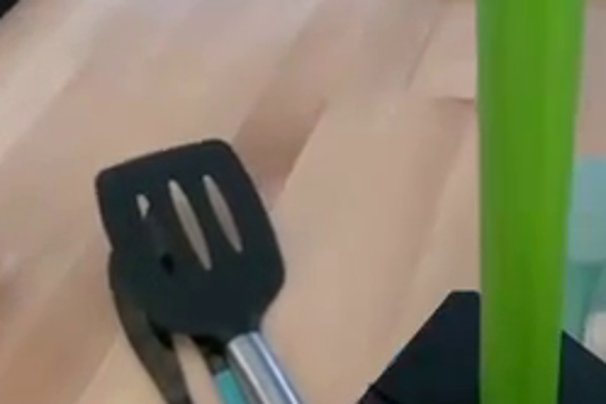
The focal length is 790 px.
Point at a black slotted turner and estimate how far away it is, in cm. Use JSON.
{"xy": [205, 293], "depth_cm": 40.8}
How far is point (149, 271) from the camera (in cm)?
40.8
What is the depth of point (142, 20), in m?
0.607
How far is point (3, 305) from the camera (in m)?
0.432
